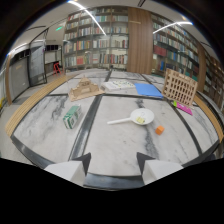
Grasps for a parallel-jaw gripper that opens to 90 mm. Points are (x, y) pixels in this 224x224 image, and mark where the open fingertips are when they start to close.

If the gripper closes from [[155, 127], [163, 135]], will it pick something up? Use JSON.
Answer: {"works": true}

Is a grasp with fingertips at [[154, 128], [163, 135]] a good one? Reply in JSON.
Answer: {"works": true}

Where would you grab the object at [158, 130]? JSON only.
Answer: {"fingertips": [[153, 128], [164, 134]]}

